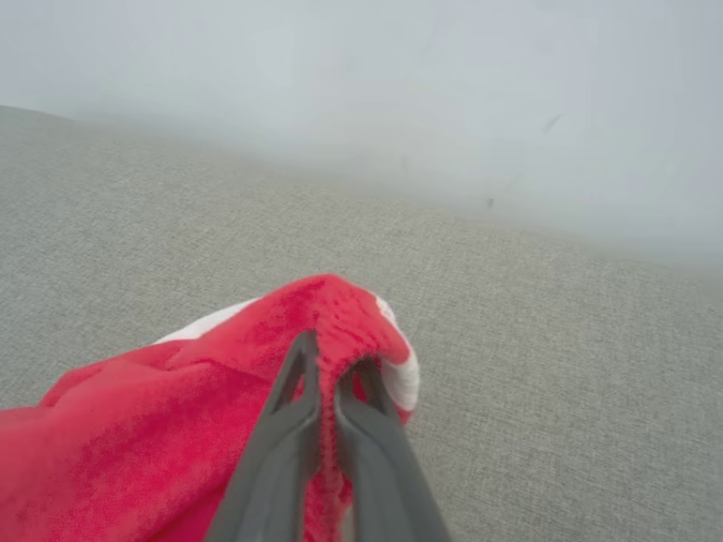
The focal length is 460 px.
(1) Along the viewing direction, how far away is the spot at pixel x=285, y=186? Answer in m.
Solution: approx. 0.297 m
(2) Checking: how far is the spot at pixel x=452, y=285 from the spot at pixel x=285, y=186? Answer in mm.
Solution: approx. 126 mm
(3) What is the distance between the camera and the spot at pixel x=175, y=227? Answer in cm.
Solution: approx. 25.7 cm
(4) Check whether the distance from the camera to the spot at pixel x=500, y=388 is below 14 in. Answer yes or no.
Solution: yes
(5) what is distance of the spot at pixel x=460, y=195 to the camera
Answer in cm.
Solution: approx. 44.2 cm
